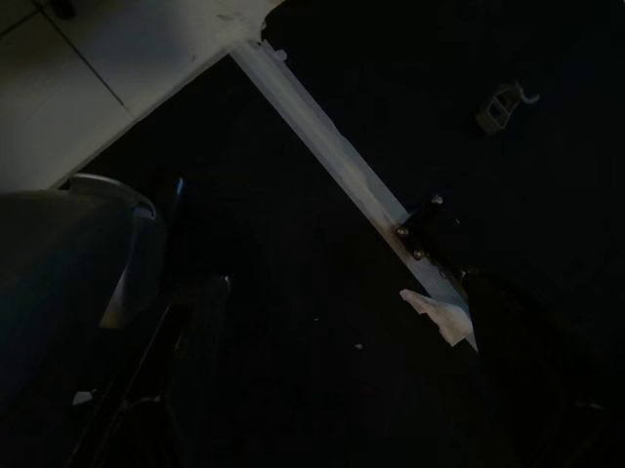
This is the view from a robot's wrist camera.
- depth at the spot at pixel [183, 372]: 0.072 m
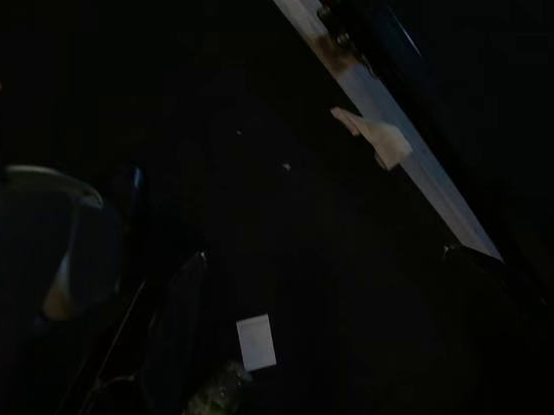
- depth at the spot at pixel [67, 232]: 0.232 m
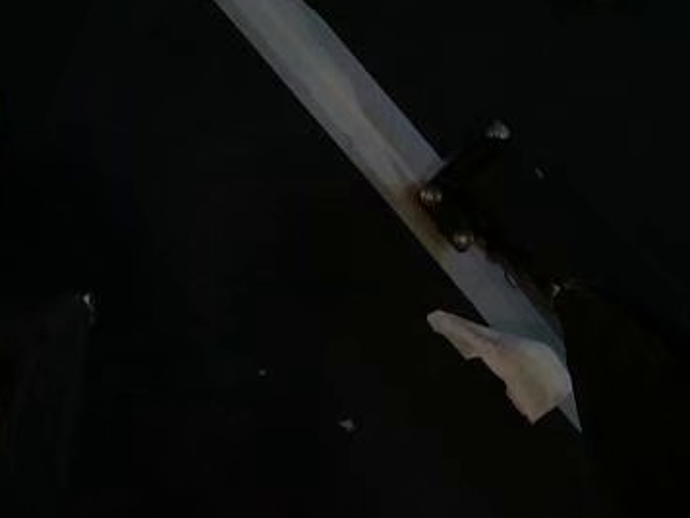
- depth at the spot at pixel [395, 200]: 0.419 m
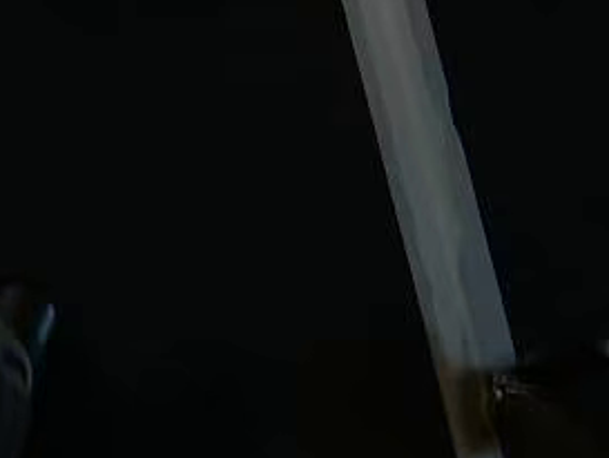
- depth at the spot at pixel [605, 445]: 0.089 m
